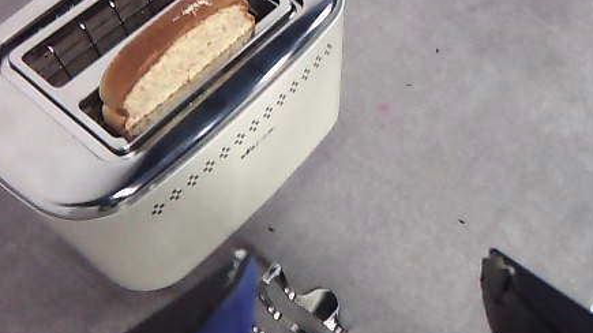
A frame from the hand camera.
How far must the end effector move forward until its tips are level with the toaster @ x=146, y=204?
~0.228m
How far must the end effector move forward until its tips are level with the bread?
~0.249m
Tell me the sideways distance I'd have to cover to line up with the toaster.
left: 0.134m
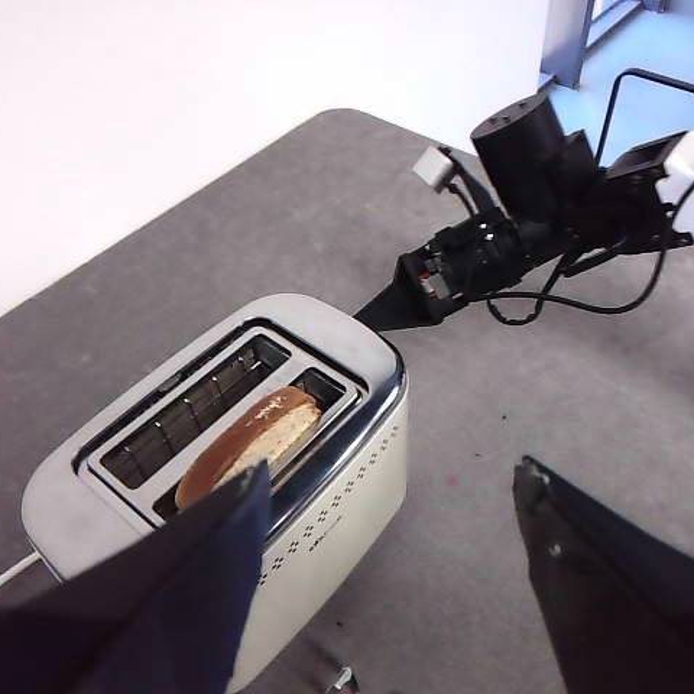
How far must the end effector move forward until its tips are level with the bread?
~0.240m
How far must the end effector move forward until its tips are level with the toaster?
~0.242m
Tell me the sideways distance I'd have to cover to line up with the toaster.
left: 0.180m
